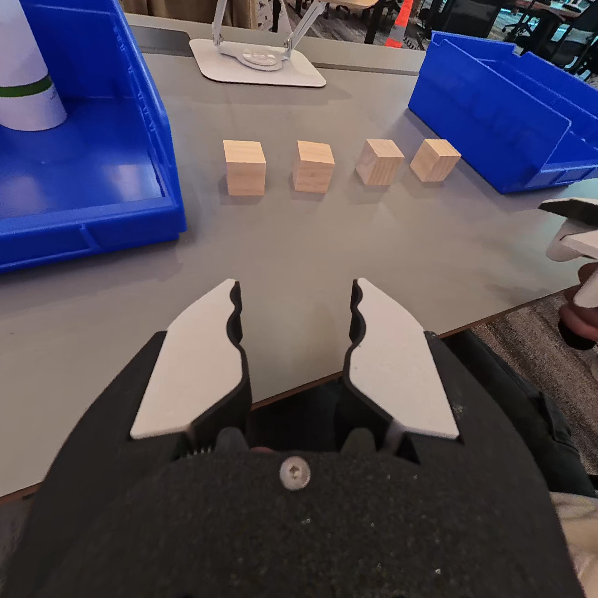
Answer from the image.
* **greater camera distance (point column 141, row 217, point column 165, row 122):** Point column 141, row 217.
* **more distant of point column 333, row 126 / point column 495, row 26:** Point column 495, row 26.
* **point column 460, row 29 vs point column 592, row 445 closest:** Point column 592, row 445.
* **point column 44, row 433 depth (from camera):** 14.5 cm.
* **point column 460, row 29 to point column 141, row 217 straight line:** 336.2 cm.
